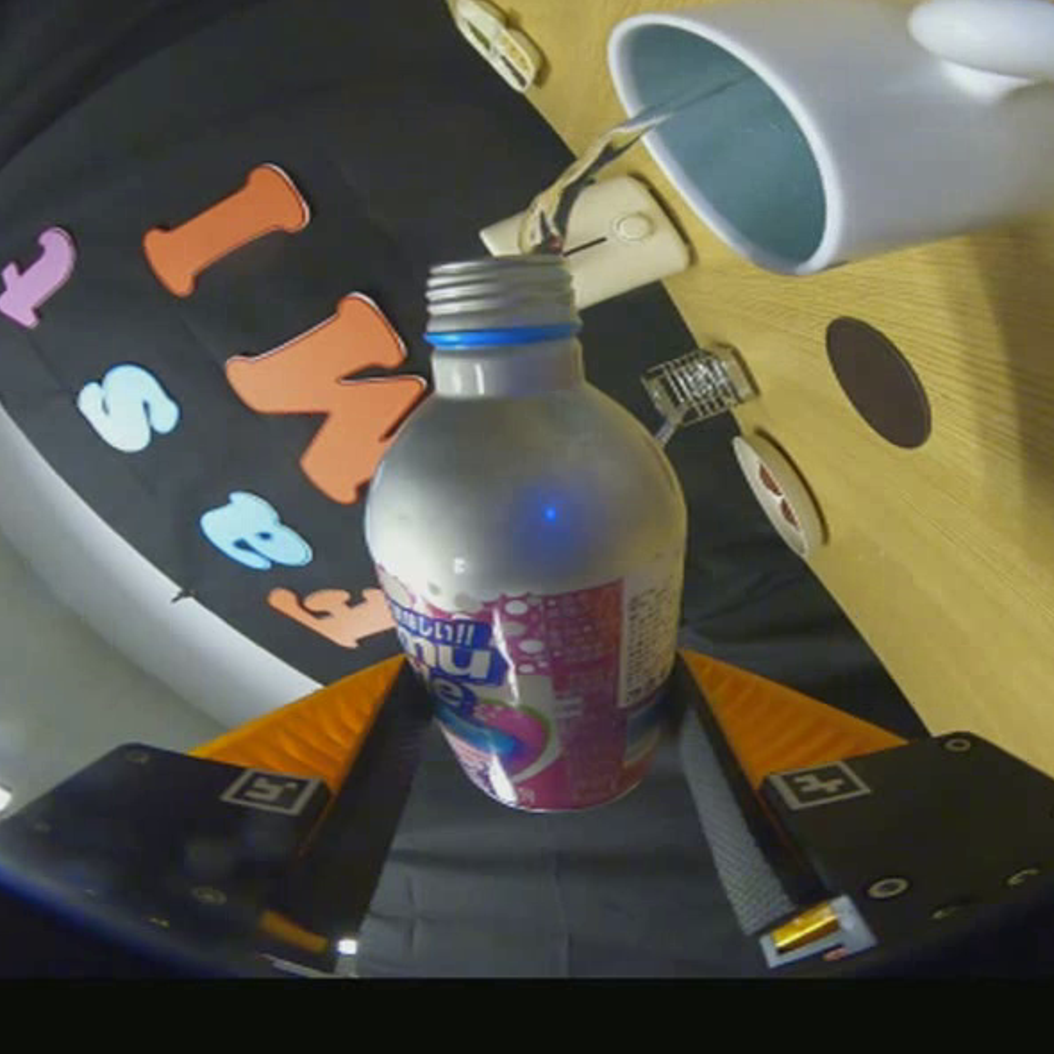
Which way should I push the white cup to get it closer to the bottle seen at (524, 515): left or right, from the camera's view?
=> Left.
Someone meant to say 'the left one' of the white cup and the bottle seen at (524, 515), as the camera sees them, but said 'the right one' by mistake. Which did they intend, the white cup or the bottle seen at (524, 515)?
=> The bottle.
